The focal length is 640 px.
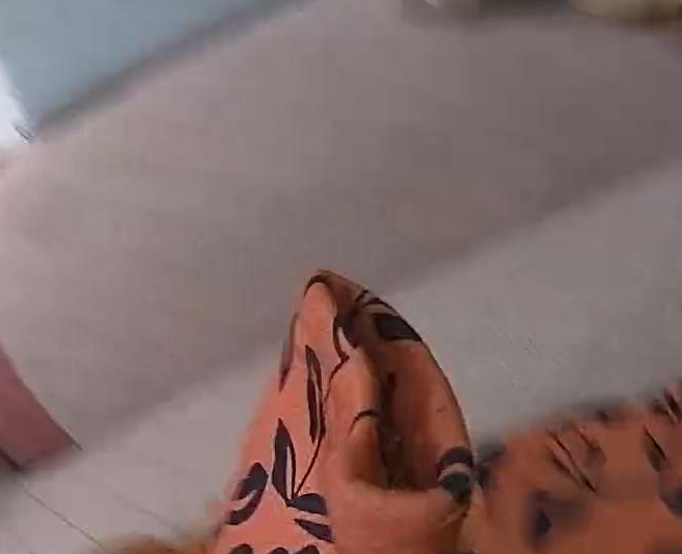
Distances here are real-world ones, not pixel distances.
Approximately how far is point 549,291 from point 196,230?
24.5cm

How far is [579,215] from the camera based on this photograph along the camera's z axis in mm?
445

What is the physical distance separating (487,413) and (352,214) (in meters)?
0.193

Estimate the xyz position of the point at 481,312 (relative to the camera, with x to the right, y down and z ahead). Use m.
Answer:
(0.087, 0.021, 0.391)

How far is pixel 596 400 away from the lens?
11.38 inches

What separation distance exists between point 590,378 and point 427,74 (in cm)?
25.2

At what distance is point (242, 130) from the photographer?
0.454 m

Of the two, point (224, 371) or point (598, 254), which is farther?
point (224, 371)

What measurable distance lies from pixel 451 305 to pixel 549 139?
0.154 metres

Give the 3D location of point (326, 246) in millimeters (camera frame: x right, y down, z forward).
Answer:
(-10, -22, 458)

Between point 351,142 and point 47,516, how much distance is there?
0.345m

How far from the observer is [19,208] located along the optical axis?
0.471 metres

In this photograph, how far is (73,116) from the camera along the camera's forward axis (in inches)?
20.97

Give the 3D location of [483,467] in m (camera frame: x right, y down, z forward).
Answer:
(0.064, 0.083, 0.270)

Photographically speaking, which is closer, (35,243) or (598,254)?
(598,254)

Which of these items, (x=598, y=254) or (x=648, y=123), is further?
(x=648, y=123)

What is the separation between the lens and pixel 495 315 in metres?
0.382

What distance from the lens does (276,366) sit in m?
0.445

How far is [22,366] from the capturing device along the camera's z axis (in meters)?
0.462

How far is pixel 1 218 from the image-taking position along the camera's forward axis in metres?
0.473
